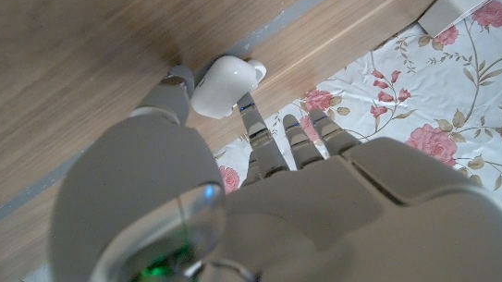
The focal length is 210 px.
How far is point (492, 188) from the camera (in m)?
0.336
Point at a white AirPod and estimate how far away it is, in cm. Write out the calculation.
Position in the image: (223, 86)
Edges: (198, 113), (248, 61)
Size in pixels = √((248 - 198)² + (113 - 61)²) = 72 px
Physical size ≈ 5.8 cm
Depth = focal length · physical size / size in pixels = 210 · 5.8 / 72 = 16.9 cm
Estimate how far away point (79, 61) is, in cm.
9.7
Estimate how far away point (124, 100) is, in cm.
13.7
